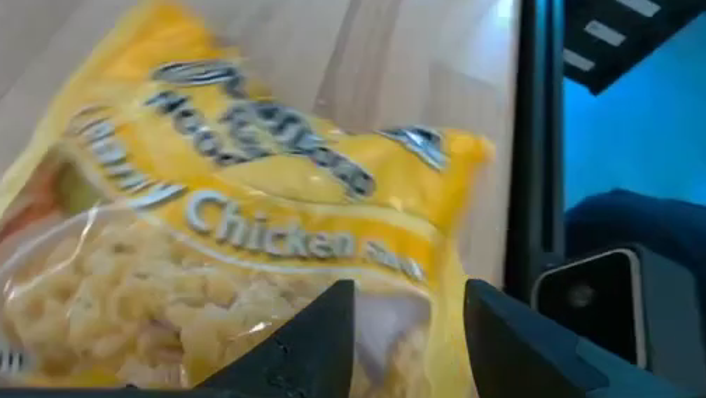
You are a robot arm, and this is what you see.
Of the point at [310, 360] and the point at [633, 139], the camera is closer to the point at [310, 360].
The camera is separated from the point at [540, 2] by twenty-seven centimetres.
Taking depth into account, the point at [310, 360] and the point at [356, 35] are eighteen centimetres apart.
